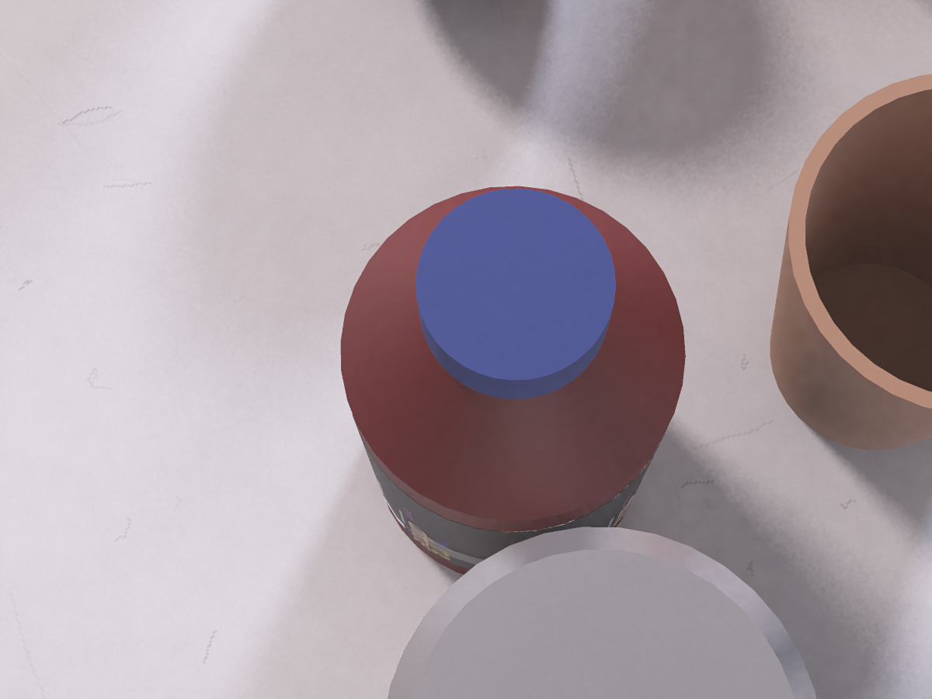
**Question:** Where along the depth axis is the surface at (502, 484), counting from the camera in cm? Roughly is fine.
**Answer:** 28 cm

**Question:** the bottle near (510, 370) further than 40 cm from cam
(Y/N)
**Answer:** N

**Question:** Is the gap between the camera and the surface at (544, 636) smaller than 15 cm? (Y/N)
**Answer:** N

